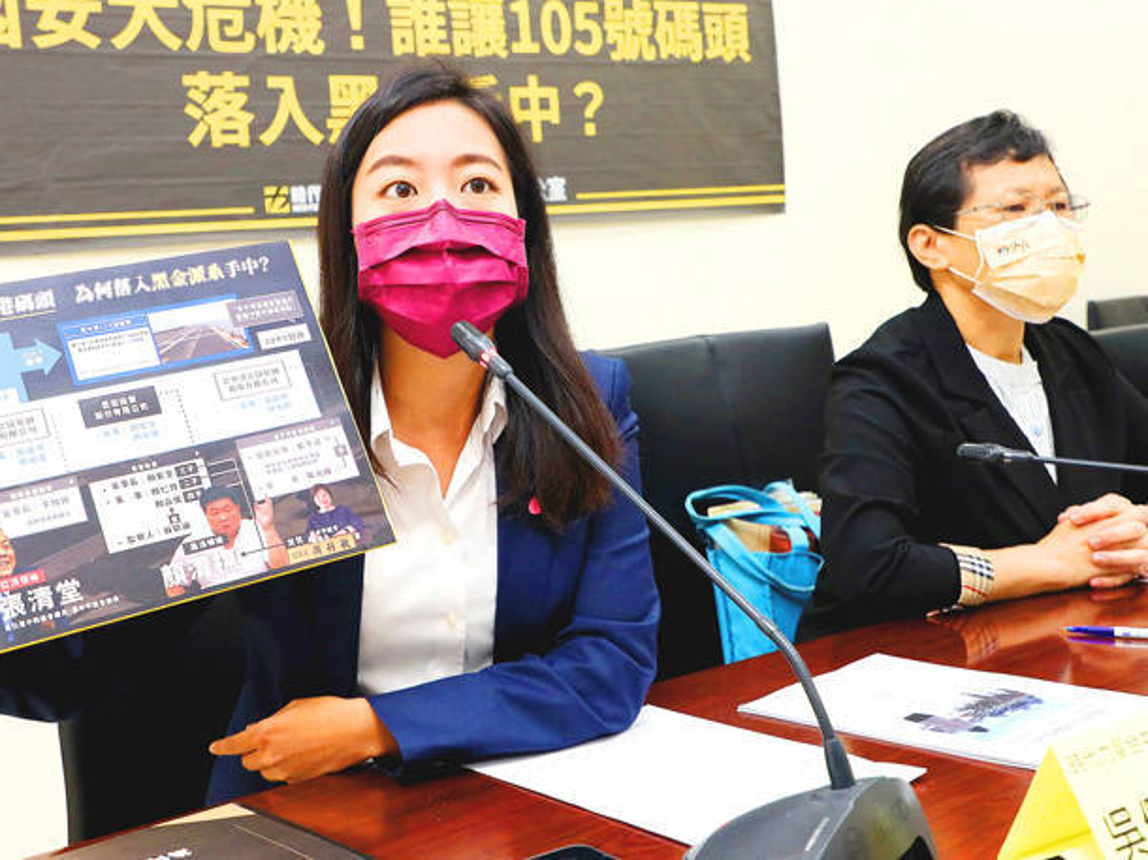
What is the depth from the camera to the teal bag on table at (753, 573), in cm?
186.6
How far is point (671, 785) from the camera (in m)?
1.027
